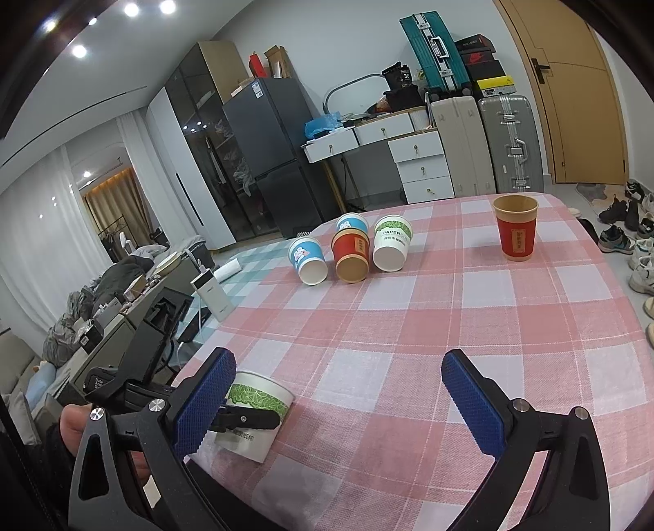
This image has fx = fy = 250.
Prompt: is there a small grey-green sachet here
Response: no

